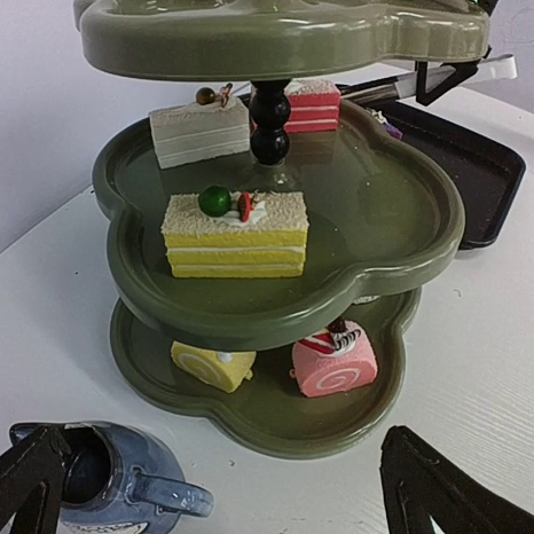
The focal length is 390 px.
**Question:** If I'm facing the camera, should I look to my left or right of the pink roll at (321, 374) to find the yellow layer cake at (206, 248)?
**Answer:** right

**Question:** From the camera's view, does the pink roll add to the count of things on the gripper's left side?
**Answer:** no

